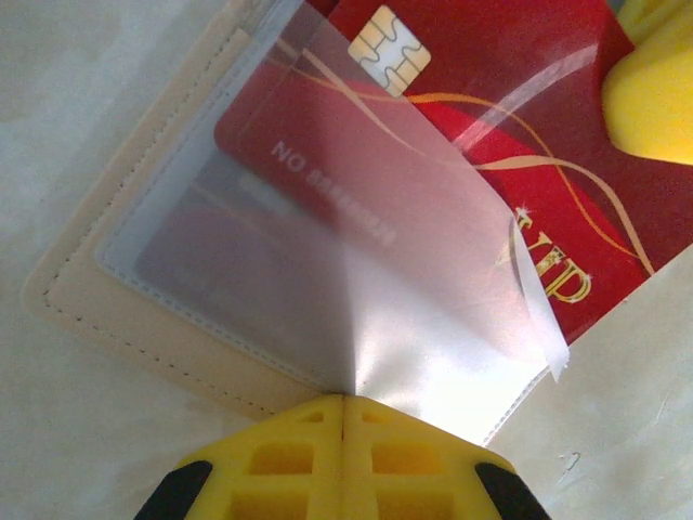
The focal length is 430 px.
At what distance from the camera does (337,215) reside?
0.08 m

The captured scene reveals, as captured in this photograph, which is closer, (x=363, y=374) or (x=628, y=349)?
(x=363, y=374)

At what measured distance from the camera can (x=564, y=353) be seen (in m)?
0.10

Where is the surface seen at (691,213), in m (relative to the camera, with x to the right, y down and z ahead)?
(0.071, -0.010, 0.085)

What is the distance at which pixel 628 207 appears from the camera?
0.08 meters

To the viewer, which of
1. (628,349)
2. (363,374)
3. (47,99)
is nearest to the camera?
(47,99)

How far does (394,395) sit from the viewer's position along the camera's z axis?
9.7cm

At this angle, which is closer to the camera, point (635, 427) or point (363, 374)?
point (363, 374)

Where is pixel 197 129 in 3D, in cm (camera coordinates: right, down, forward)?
(-2.6, -2.4, 7.7)

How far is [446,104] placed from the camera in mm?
76

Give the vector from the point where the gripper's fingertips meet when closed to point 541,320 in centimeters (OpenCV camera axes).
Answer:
(4.5, -2.1, 0.3)

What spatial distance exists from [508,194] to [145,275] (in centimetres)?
7.2

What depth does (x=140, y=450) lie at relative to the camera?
0.289 ft

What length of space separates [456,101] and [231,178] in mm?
43

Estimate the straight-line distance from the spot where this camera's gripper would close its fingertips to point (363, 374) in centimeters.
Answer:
1.1

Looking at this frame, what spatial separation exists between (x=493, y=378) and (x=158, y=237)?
0.08m

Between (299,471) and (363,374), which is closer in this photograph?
(299,471)

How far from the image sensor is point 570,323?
97mm

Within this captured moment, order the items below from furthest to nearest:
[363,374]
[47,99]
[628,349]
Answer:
[628,349] > [363,374] > [47,99]

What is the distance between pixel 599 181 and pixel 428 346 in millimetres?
48

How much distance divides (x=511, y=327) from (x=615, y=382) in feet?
0.15

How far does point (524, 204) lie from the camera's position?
0.08 meters

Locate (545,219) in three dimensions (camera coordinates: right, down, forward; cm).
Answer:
(4.2, -0.9, 8.6)

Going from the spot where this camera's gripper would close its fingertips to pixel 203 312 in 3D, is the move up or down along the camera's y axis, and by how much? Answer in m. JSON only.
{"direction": "up", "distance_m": 0.025}

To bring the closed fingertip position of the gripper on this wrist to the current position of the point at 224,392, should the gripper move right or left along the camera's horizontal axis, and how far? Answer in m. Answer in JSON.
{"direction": "left", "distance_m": 0.025}

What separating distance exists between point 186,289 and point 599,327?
0.335 feet

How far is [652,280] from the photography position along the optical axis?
111mm
